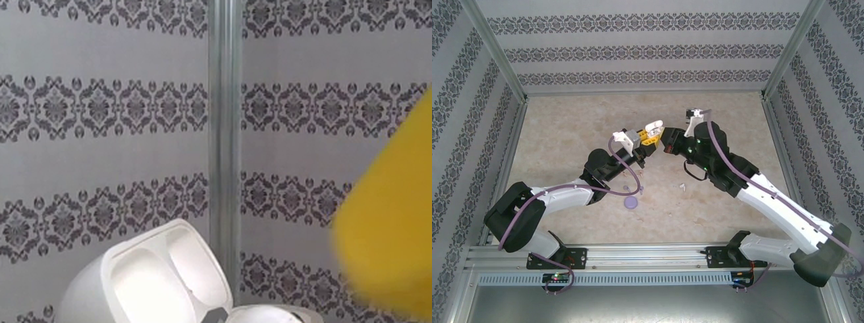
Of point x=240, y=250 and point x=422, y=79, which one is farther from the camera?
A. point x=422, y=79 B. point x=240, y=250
B
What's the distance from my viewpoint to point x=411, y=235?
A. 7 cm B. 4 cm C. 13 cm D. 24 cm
A
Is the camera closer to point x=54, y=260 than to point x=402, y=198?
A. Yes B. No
B
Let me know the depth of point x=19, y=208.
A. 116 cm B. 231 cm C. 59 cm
C
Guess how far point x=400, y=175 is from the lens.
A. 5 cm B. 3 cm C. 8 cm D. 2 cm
C
